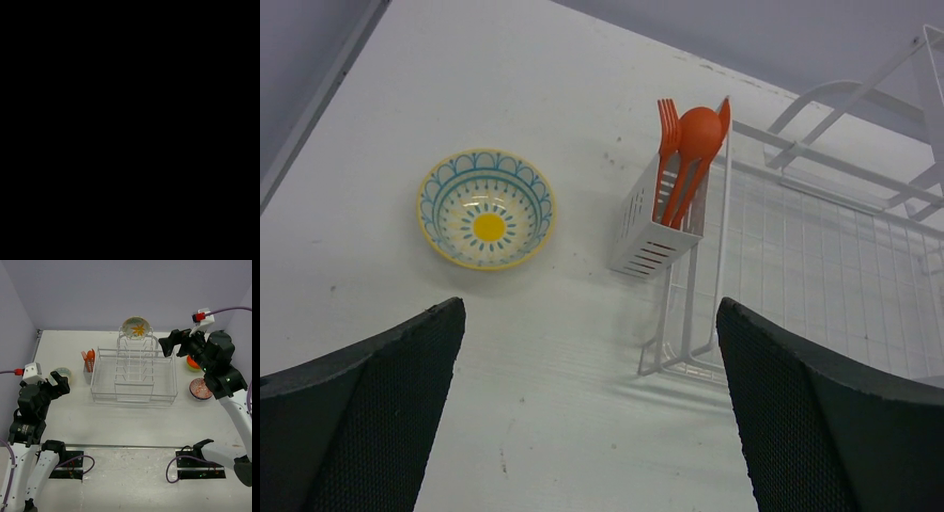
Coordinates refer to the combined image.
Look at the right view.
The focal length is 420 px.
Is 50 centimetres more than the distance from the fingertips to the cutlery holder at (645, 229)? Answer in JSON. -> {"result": true}
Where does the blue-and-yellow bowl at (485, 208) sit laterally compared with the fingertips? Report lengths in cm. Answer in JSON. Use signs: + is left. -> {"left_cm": 11.3}
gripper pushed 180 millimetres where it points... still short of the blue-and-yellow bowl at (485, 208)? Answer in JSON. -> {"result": true}
